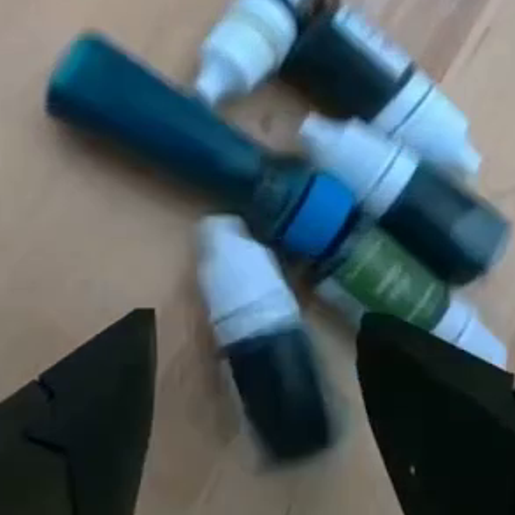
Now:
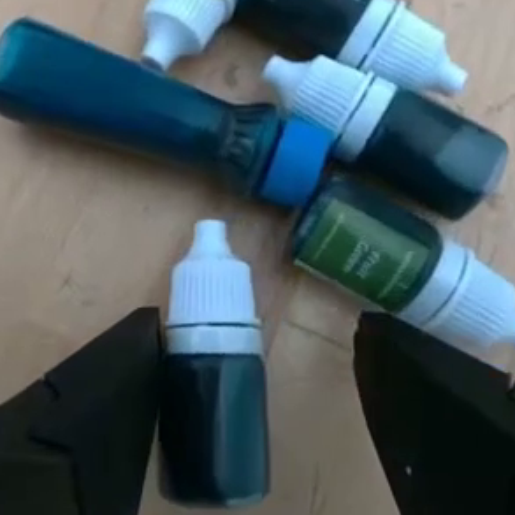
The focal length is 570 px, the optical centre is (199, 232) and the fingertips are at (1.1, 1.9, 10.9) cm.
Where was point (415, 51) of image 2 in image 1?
[440, 133]
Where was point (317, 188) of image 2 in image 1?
[335, 240]
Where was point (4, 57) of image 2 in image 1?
[67, 65]
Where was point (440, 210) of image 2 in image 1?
[447, 275]
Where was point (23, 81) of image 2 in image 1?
[81, 91]
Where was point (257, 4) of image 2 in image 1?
[304, 61]
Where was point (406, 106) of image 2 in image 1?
[427, 179]
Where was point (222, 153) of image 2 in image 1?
[256, 195]
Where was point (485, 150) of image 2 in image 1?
[491, 229]
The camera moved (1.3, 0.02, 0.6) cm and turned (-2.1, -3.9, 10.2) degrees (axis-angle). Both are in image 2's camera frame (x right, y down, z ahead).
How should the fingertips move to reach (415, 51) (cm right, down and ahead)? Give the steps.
Match in image 1: (440, 133)
Lens distortion: small
Without the rotation = (440, 133) rotated by (2.1, 3.9, -10.2) degrees = (465, 62)
Parallax in x = 465 - 415 = 50 px
Pixels from centre = 465 - 199 = 266 px
Depth = (focal length * move right - pixels from centre * move ahead) / parallax = (570 * 1.3 - 266 * 0.6) / 50 = (741 - 159.6) / 50 = 581.4 / 50 = 11.6 cm
Right of the camera = (x - centre x) * depth / focal length = (415 - 199) * 11.6 / 570 = 4.4 cm
Down from the camera = (y - centre y) * depth / focal length = (51 - 232) * 11.6 / 570 = -3.7 cm
Offset = (right, down, depth) - fingertips = (4.4, -3.7, 11.6) - (1.1, 1.9, 10.9) = (3.3, -5.6, 0.7) cm
Would closing now pinch that exact spot? no
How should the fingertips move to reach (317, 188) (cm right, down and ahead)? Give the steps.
Match in image 1: (335, 240)
Lens distortion: small
Without the rotation = (335, 240) rotated by (2.1, 3.9, -10.2) degrees = (374, 191)
Parallax in x = 374 - 317 = 57 px
Pixels from centre = 374 - 199 = 175 px
Depth = (focal length * move right - pixels from centre * move ahead) / parallax = (570 * 1.3 - 175 * 0.6) / 57 = (741 - 105) / 57 = 636 / 57 = 11.2 cm
Right of the camera = (x - centre x) * depth / focal length = (317 - 199) * 11.2 / 570 = 2.3 cm
Down from the camera = (y - centre y) * depth / focal length = (188 - 232) * 11.2 / 570 = -0.9 cm
Offset = (right, down, depth) - fingertips = (2.3, -0.9, 11.2) - (1.1, 1.9, 10.9) = (1.2, -2.8, 0.3) cm
Would closing now pinch that exact spot? no
